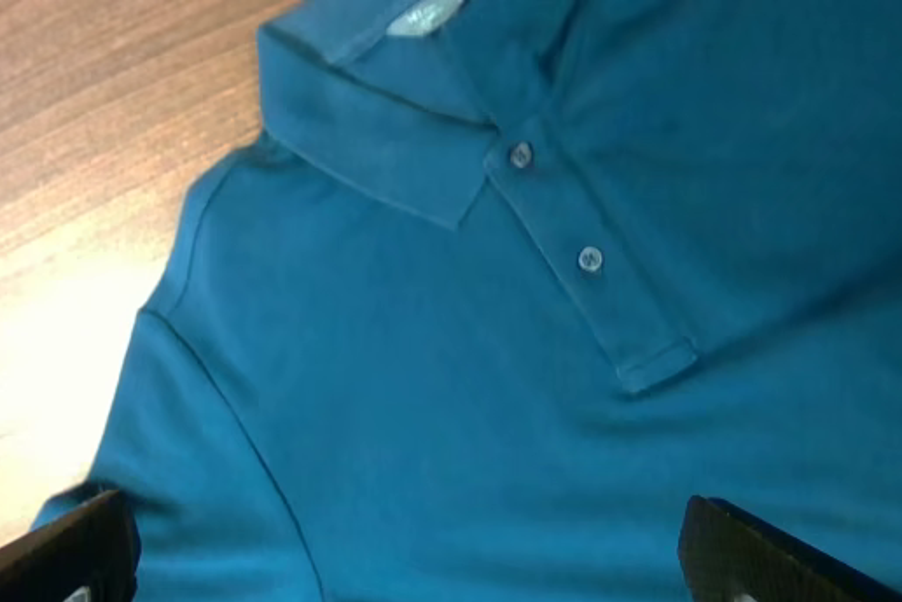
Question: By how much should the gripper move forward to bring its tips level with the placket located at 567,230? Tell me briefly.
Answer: Around 19.9 cm forward.

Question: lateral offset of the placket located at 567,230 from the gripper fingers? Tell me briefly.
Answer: That's 7.0 cm right.

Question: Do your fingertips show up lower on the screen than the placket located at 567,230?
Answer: Yes.

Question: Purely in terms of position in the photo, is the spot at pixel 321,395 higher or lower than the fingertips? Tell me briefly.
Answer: The spot at pixel 321,395 is higher in the photo.

